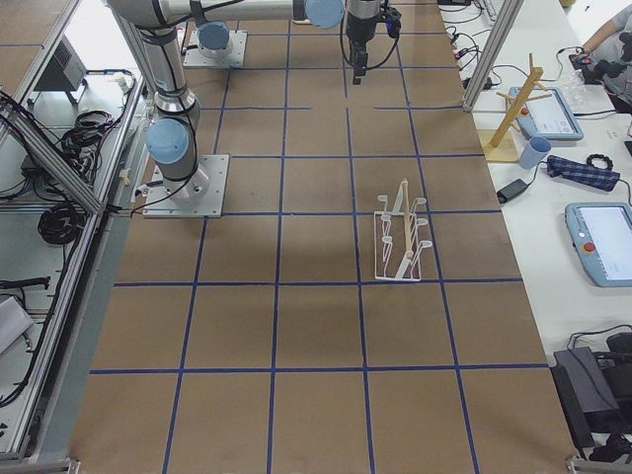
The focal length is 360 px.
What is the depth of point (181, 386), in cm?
92.7
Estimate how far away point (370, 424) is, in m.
0.884
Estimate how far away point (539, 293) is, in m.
1.122
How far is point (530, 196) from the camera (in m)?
1.299
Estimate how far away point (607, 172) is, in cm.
129.8
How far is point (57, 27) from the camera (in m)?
1.663
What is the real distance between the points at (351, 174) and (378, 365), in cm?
63.2
